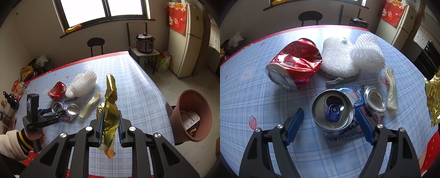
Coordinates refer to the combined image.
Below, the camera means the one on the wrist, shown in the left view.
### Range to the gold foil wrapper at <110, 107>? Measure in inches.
Roughly 4.3 inches from the viewpoint.

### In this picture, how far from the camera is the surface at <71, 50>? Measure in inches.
Around 46.5 inches.

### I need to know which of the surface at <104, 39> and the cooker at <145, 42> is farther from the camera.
The surface at <104, 39> lies farther out.

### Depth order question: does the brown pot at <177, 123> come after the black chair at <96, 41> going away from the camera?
no

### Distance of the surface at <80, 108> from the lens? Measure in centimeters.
I'd estimate 31.2 centimeters.

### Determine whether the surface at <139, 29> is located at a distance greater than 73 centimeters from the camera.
yes

